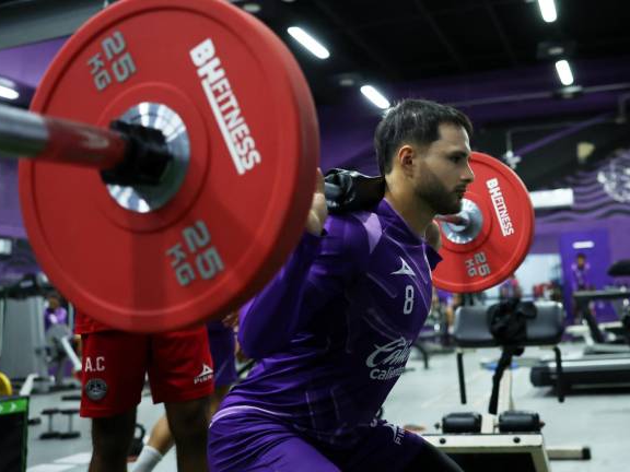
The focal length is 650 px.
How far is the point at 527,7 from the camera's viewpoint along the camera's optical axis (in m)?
8.94

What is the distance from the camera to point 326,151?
41.9ft

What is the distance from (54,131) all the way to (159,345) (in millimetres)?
1428

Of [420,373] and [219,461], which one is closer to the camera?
[219,461]

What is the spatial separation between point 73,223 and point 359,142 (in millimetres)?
11715

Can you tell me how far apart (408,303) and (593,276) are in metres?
10.9

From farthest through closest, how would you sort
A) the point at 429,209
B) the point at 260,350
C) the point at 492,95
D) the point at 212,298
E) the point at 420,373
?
the point at 492,95 → the point at 420,373 → the point at 429,209 → the point at 260,350 → the point at 212,298

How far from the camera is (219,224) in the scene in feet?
2.55

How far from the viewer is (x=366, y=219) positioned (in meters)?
1.37

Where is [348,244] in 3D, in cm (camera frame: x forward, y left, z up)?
(127, -7, -2)

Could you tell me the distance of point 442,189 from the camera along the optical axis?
5.09 feet

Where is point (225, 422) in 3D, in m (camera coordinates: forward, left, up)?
(1.37, 0.19, -0.39)

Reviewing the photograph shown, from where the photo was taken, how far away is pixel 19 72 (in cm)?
954

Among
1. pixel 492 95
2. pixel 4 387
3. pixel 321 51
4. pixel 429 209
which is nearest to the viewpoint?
pixel 429 209

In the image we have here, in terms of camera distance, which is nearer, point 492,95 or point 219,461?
point 219,461

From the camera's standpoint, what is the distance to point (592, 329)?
691 cm

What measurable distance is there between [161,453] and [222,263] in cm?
206

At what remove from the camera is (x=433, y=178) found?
155cm

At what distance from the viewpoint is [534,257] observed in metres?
12.1

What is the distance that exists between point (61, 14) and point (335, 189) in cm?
491

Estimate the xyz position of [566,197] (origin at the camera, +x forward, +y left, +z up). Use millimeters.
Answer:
(11570, -4543, 703)

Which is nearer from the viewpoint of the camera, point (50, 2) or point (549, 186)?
point (50, 2)

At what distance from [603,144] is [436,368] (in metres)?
6.01
